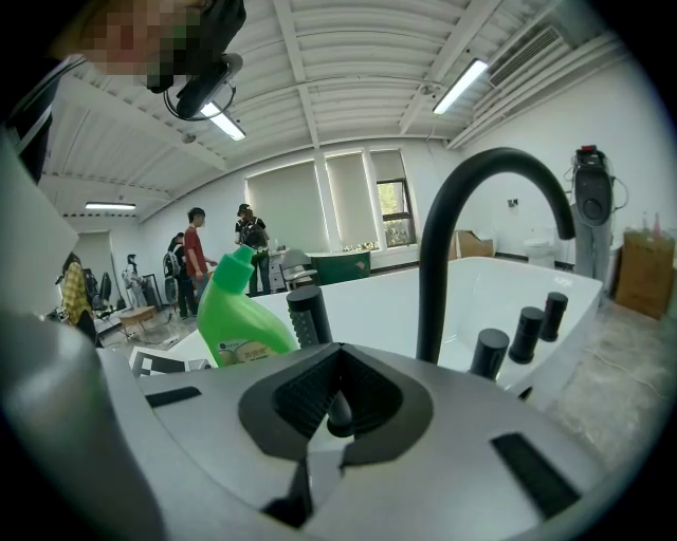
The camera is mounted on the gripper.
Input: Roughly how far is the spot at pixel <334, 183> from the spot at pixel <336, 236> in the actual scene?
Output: 3.5 ft
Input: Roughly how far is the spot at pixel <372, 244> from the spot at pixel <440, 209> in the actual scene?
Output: 10.4 ft
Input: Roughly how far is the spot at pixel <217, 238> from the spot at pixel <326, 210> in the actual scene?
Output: 8.0 ft
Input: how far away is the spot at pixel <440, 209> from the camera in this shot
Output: 0.4 ft
